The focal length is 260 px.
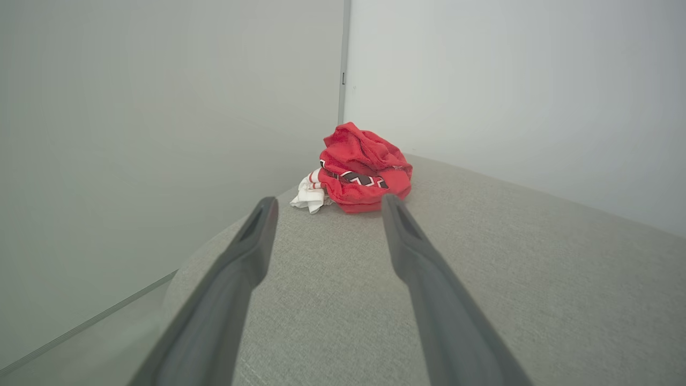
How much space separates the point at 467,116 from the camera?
68.4cm

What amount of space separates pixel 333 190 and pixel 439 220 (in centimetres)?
14.5

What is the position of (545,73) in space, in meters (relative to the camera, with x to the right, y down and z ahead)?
(0.447, -0.245, 0.556)

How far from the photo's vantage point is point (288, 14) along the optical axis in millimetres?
615

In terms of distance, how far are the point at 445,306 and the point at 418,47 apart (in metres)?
0.77

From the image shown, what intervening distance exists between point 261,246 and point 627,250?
1.432ft

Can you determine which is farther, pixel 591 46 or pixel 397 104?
pixel 397 104

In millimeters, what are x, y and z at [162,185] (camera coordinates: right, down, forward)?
(-351, 2, 501)

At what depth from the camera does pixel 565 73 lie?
0.54 meters

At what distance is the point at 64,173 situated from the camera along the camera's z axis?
0.37 m

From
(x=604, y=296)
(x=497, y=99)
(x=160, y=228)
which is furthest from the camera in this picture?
(x=497, y=99)

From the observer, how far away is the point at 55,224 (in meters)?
0.38

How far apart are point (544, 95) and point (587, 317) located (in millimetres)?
527

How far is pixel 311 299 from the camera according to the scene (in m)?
0.25

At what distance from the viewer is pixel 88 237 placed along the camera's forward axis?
16.59 inches

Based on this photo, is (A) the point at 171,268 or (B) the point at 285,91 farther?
(B) the point at 285,91

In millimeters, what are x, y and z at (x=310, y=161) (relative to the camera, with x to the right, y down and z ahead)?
(-108, -78, 870)

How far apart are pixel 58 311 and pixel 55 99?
35.9cm

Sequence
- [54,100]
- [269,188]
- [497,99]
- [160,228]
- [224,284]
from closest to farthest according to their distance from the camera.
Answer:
[224,284]
[54,100]
[160,228]
[497,99]
[269,188]

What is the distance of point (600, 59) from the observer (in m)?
0.49

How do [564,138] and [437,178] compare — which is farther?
[564,138]

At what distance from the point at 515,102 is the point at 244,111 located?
0.64m

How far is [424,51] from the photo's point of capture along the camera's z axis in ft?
2.26
